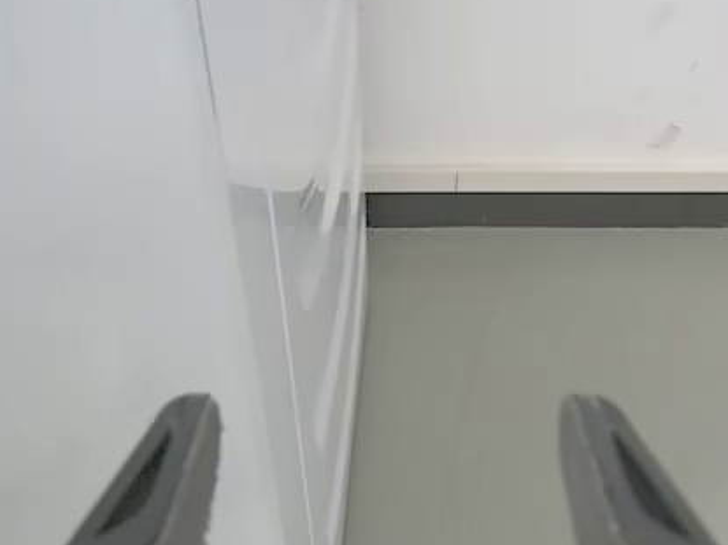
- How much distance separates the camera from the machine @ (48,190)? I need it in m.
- Approximately 0.265 meters
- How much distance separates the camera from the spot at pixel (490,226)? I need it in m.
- Approximately 0.967 meters
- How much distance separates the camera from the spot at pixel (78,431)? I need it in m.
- Approximately 0.328 meters
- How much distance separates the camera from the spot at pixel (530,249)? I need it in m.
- Approximately 0.929 meters
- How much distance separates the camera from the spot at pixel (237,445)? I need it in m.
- Approximately 0.331 meters
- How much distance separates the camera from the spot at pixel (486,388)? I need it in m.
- Approximately 0.764 meters
